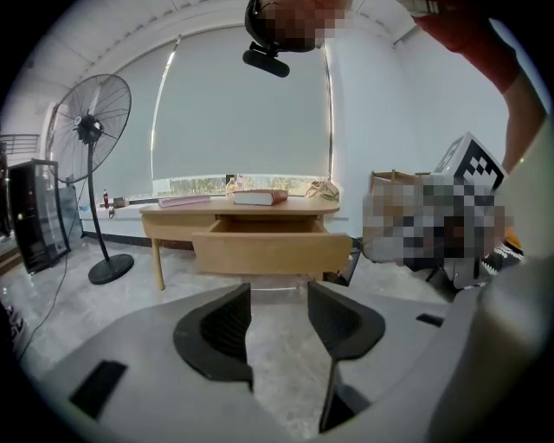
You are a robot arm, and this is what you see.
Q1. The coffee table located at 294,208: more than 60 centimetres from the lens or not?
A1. no

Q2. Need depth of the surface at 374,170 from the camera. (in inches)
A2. approximately 38.3 inches

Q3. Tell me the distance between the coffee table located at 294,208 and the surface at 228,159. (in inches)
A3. approximately 35.1 inches

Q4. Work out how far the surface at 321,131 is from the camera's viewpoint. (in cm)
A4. approximately 103.4 centimetres

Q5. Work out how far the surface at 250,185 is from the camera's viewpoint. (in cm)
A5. approximately 117.1 centimetres

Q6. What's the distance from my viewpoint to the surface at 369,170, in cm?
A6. approximately 97.3 centimetres

